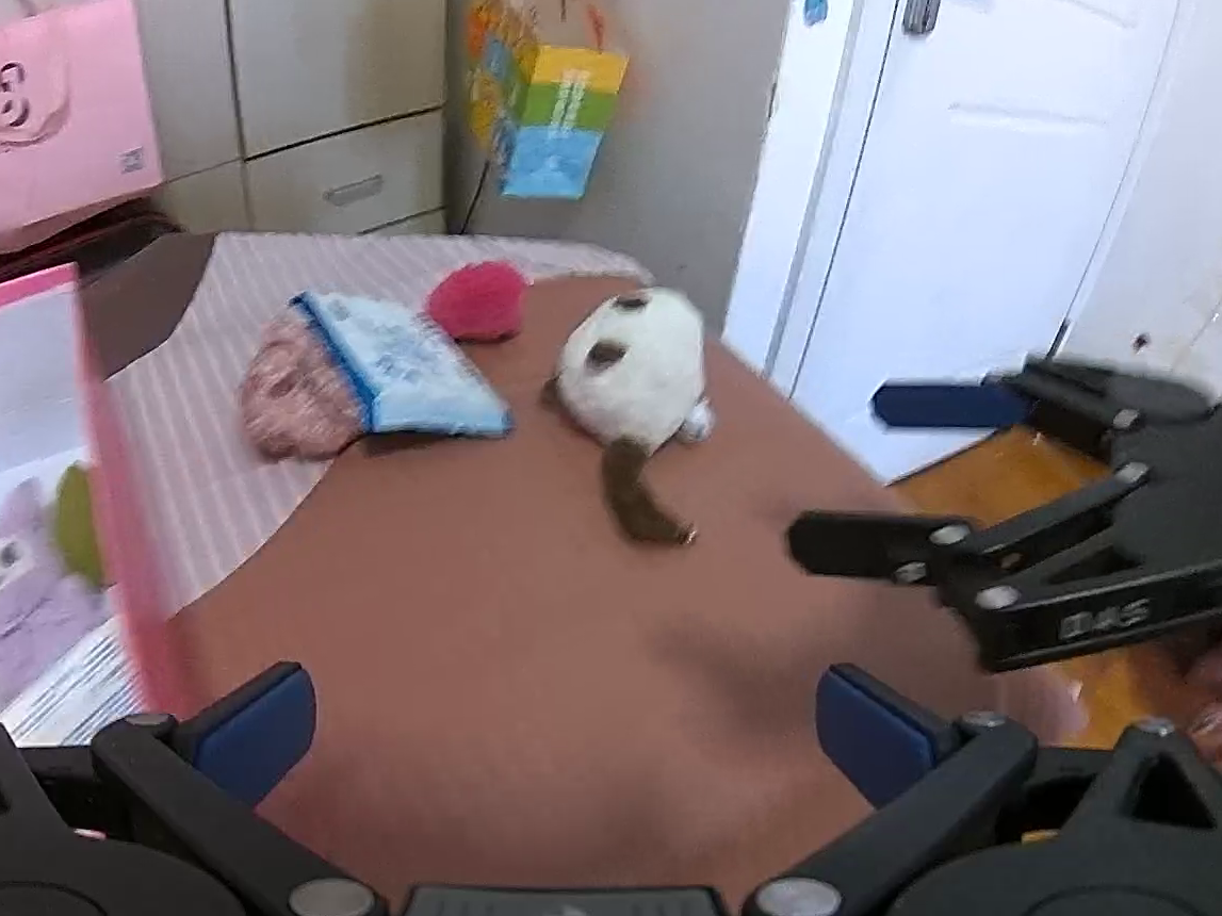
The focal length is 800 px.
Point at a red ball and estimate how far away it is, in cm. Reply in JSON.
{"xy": [476, 305], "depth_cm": 46.0}
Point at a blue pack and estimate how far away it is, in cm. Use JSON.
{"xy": [401, 365], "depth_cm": 40.1}
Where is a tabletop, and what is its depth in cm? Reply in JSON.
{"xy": [508, 637], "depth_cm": 33.3}
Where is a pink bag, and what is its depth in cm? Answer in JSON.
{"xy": [30, 120], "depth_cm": 68.9}
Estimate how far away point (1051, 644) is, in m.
0.14
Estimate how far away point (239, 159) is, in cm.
102.0
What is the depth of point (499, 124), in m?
0.87
